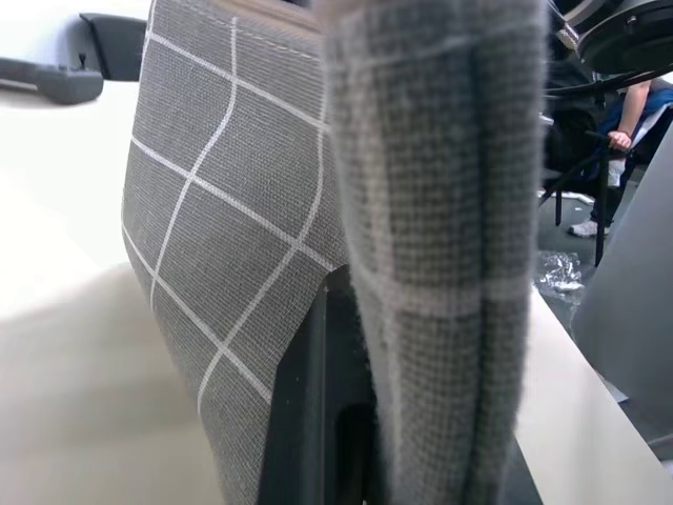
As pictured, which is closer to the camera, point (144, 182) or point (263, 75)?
point (263, 75)

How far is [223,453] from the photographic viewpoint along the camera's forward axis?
0.325ft

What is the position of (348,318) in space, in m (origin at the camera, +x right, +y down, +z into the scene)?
(0.002, 0.011, 0.068)

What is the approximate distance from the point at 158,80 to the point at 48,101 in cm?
43.6

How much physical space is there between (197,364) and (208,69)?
0.080 m

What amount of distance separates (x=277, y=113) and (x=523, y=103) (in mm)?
63

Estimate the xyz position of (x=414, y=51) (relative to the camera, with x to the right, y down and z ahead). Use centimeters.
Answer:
(0.8, -2.2, 4.4)

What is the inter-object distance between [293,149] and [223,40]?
0.041 metres

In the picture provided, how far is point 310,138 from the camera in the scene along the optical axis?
3.55 inches

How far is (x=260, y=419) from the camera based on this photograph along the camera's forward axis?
8.8 centimetres

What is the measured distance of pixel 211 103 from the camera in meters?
0.113

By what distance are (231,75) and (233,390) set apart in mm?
79

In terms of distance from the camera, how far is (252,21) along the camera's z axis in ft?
0.326

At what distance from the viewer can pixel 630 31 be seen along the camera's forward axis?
0.237 metres

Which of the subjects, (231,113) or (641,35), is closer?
(231,113)

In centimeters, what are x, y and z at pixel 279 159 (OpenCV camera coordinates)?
(-1.3, -2.2, 9.5)

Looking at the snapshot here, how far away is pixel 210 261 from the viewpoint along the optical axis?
4.31 inches

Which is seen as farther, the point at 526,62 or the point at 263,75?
the point at 263,75

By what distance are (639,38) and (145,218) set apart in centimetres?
28.3

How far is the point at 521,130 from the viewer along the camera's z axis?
46 millimetres

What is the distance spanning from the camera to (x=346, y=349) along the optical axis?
0.207 ft

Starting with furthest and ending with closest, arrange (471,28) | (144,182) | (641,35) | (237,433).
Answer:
1. (641,35)
2. (144,182)
3. (237,433)
4. (471,28)

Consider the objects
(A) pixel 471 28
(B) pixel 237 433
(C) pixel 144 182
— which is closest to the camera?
(A) pixel 471 28
